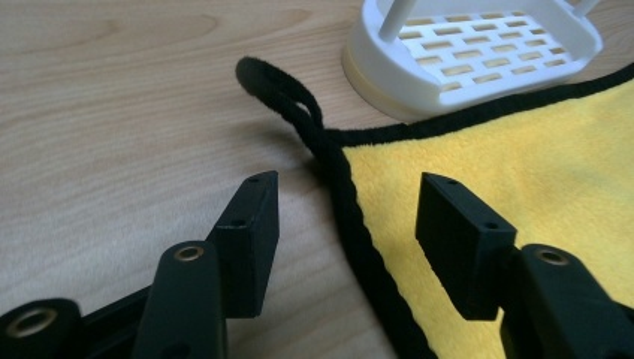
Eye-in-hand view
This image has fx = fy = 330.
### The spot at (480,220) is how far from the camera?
7.2 cm

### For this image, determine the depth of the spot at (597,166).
16.9 cm

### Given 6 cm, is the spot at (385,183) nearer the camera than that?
No

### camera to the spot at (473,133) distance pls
15.9 cm

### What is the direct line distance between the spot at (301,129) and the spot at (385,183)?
4.0 cm

